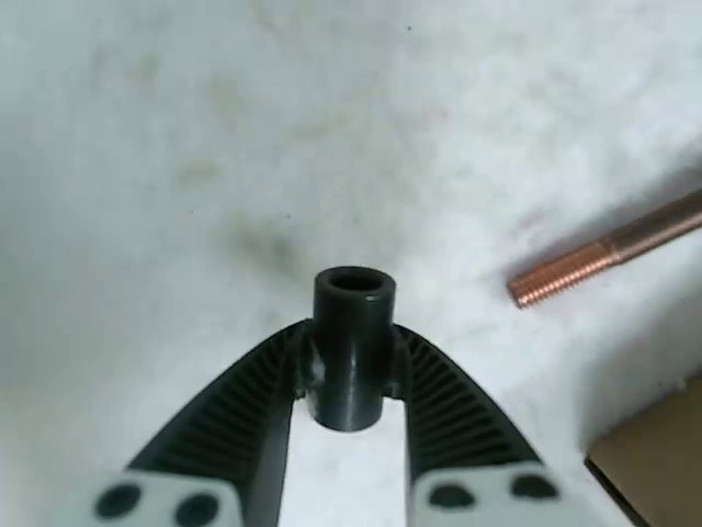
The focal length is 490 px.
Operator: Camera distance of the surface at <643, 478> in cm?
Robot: Around 14.6 centimeters.
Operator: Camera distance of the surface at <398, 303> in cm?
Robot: Around 14.5 centimeters.
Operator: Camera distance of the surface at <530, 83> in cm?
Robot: Around 13.0 centimeters.
